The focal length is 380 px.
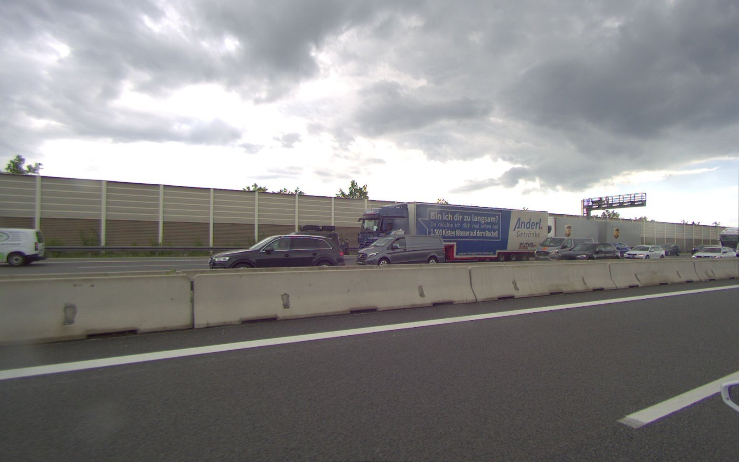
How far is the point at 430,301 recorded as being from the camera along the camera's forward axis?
8290 millimetres

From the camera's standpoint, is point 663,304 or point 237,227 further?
point 237,227

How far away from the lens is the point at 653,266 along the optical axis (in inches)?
536

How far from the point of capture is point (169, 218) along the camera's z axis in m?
32.7

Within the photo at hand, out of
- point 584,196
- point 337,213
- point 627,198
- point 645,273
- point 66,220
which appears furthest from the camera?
point 584,196

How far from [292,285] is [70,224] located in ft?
103

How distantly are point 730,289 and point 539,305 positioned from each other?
26.4ft

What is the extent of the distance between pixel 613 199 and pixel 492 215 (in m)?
37.4

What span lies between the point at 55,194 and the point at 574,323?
35.9 metres

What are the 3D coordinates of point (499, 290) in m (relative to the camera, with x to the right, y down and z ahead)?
(3.15, 1.36, 9.40)

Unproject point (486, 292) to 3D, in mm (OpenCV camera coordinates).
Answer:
(2760, 1361, 9134)

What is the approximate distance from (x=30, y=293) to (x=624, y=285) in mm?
14305

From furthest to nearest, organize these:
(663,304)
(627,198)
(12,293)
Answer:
(627,198) > (663,304) > (12,293)

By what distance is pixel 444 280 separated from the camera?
862 cm

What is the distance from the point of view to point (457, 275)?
8.87 meters

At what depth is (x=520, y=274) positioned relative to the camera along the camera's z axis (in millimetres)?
9993

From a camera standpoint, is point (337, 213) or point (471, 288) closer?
point (471, 288)

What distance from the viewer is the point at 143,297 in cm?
565

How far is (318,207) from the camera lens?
39.7 metres

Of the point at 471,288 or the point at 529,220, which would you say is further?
the point at 529,220

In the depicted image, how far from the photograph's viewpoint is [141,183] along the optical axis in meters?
31.9

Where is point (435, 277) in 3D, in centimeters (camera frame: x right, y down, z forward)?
(144, 95, 857)

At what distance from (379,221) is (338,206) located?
51.9ft
